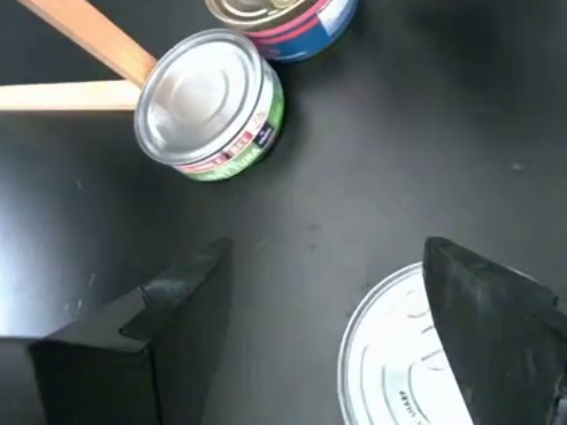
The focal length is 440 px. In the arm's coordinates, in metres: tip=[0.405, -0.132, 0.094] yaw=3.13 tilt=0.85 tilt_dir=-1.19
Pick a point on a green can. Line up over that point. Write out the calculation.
Green can: at (208, 101)
Where the gripper would land: (383, 302)
Error right in the image ≈ -0.084 m
Error up in the image ≈ 0.113 m
Image right, in the arm's axes = (cos(yaw), sin(yaw)) = (cos(3.13), sin(3.13)) = (-1.000, 0.012)
Image up, in the arm's axes = (-sin(yaw), cos(yaw)) = (-0.012, -1.000)
Move = error right × image right + error up × image up = -0.084 × (-1.000, 0.012) + 0.113 × (-0.012, -1.000) = (0.083, -0.114) m
New position = tip + move = (0.405, -0.132) + (0.083, -0.114) = (0.488, -0.246) m
Distance to move = √(0.083² + (-0.114)²) = 0.141 m
Lined up to begin with (within 0.02 m)? 0.141 ≥ 0.02, so no
